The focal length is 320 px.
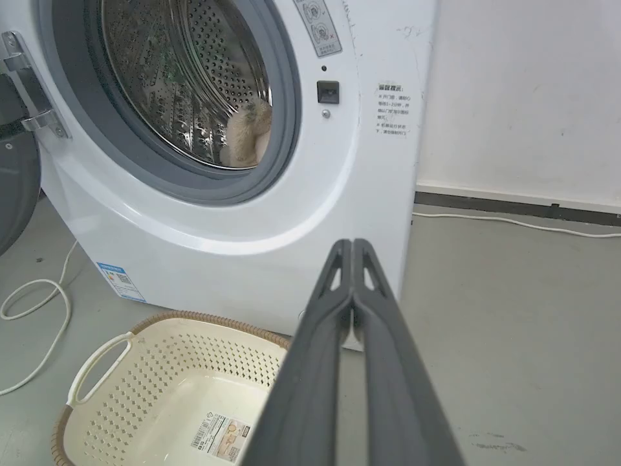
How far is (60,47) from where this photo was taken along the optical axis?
401mm

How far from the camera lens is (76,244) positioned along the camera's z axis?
0.960 meters

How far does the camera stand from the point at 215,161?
60.1 centimetres

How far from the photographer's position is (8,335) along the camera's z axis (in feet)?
2.416

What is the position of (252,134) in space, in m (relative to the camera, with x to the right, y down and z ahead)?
(-0.090, -0.154, 0.504)

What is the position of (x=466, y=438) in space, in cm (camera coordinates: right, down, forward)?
(24.5, 32.6, 47.4)

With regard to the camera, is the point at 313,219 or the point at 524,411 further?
the point at 524,411

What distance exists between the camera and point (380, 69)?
0.884 ft

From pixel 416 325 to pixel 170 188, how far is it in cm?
51.9

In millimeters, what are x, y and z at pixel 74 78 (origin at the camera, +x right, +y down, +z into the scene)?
(-307, -201, 430)

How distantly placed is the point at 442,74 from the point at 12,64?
2.498 feet

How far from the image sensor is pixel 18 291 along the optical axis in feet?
2.760

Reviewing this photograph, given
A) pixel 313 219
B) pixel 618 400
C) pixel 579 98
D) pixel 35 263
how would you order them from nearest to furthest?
pixel 313 219
pixel 618 400
pixel 579 98
pixel 35 263

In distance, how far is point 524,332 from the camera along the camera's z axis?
592 mm

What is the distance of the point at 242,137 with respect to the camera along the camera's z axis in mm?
500

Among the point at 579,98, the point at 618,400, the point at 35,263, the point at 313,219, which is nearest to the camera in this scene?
the point at 313,219

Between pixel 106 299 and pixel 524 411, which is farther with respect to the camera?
pixel 106 299

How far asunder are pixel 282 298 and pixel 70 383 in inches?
17.73

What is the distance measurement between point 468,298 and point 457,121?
438 mm

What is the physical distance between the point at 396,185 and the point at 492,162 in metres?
0.617

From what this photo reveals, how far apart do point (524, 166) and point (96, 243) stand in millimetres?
985

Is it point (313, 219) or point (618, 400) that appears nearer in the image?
point (313, 219)

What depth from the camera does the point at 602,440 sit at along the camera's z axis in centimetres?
43.7
